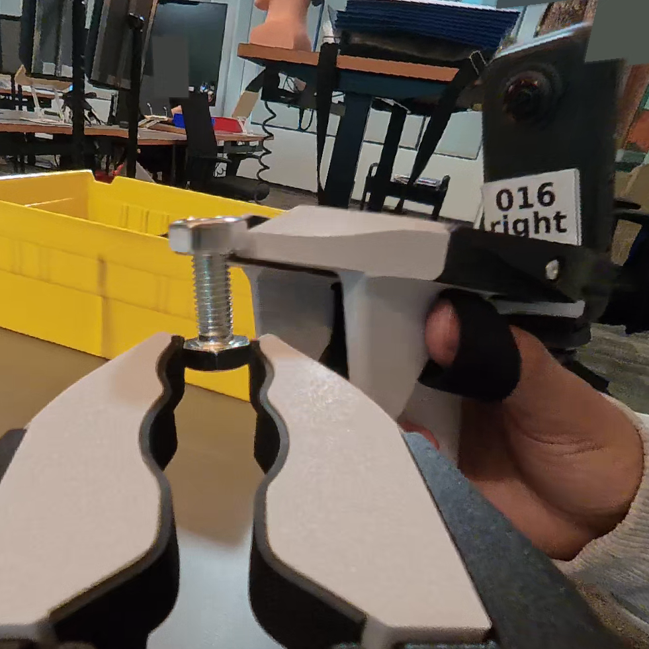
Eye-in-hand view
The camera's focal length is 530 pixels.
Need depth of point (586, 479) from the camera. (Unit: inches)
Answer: roughly 8.0in
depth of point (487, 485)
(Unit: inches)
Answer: roughly 8.4in
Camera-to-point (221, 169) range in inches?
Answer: roughly 191.3in
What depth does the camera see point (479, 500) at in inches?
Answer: roughly 3.3in
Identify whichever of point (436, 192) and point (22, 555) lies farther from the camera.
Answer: point (436, 192)
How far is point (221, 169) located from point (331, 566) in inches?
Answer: roughly 200.4in
